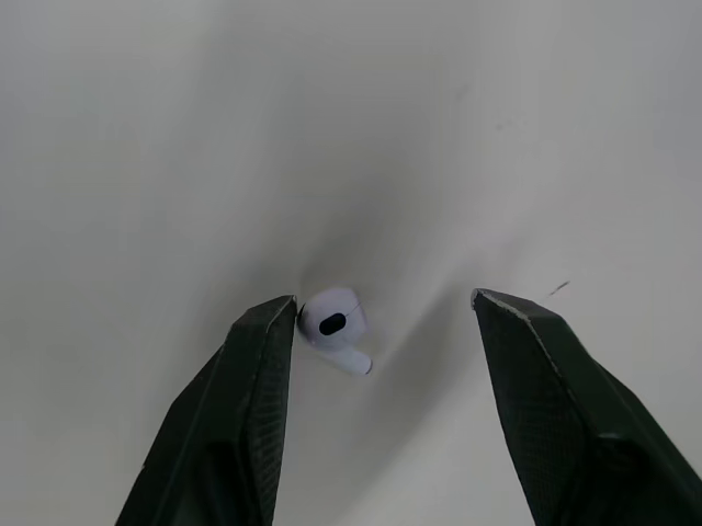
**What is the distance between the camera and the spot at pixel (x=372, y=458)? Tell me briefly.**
The distance between the lens and the spot at pixel (x=372, y=458) is 13 cm.

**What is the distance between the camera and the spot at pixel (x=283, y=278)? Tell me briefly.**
The distance between the lens and the spot at pixel (x=283, y=278) is 10 cm.

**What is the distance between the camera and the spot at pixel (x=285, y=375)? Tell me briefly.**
The distance between the lens and the spot at pixel (x=285, y=375) is 9 cm.

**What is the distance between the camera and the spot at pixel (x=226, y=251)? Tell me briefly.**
The distance between the lens and the spot at pixel (x=226, y=251) is 10 cm.

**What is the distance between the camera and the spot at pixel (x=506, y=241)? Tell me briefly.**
The distance between the lens and the spot at pixel (x=506, y=241) is 11 cm.

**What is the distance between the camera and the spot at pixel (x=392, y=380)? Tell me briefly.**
The distance between the lens and the spot at pixel (x=392, y=380) is 12 cm.

